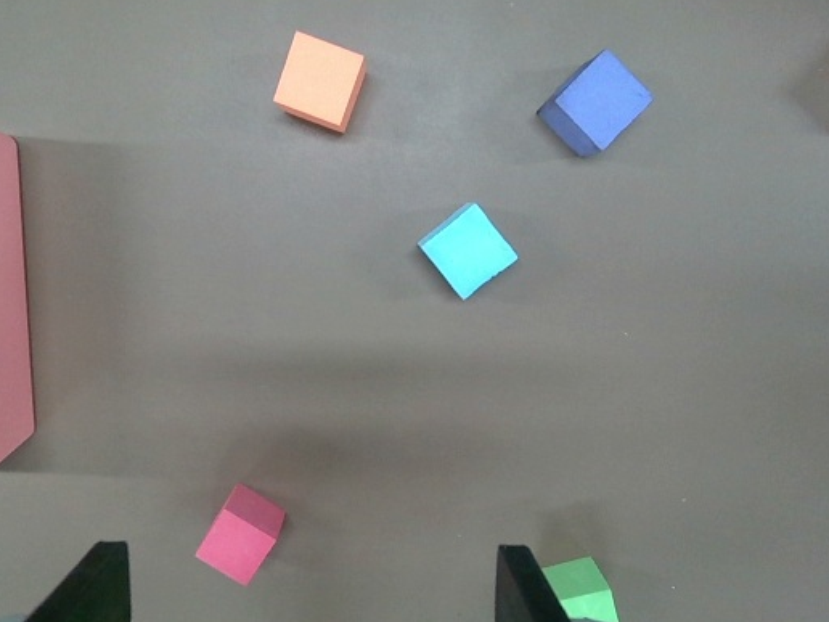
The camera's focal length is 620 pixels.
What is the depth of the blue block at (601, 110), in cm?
51.1
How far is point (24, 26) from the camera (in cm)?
56.9
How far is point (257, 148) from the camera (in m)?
0.582
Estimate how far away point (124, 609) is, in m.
0.150
